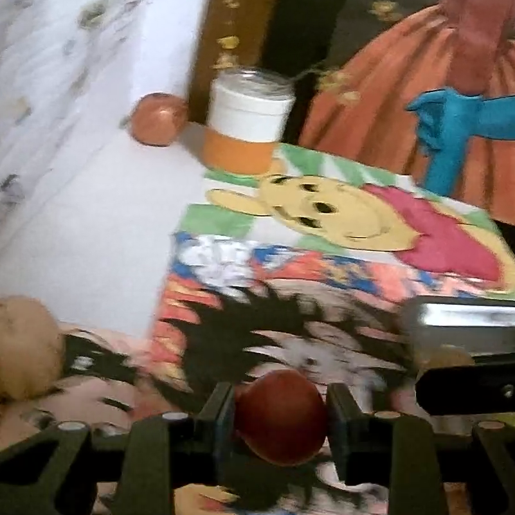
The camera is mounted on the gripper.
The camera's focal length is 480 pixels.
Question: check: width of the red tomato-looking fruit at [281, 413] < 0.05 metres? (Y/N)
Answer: Y

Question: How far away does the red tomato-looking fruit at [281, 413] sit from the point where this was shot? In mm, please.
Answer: 140 millimetres

